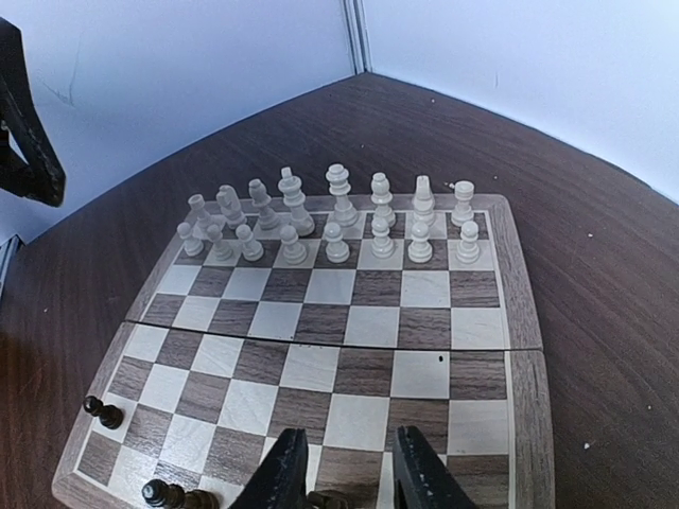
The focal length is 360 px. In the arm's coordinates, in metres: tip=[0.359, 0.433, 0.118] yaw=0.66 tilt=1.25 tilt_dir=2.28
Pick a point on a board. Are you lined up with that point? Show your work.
Board: pixel (234, 350)
Going straight down, the gripper lands at: (375, 487)
Error right in the image ≈ -0.081 m
Error up in the image ≈ 0.083 m
Image right, in the arm's axes = (cos(yaw), sin(yaw)) = (cos(0.66), sin(0.66)) = (0.790, 0.613)
Image up, in the arm's axes = (-sin(yaw), cos(yaw)) = (-0.613, 0.790)
Move = error right × image right + error up × image up = -0.081 × (0.790, 0.613) + 0.083 × (-0.613, 0.790) = (-0.115, 0.016) m
Goal = tip + move = (0.359, 0.433) + (-0.115, 0.016) = (0.244, 0.449) m
Length of the move = √((-0.115)² + 0.016²) = 0.116 m
Lined up (within 0.02 m)? 0.116 ≥ 0.02, so no
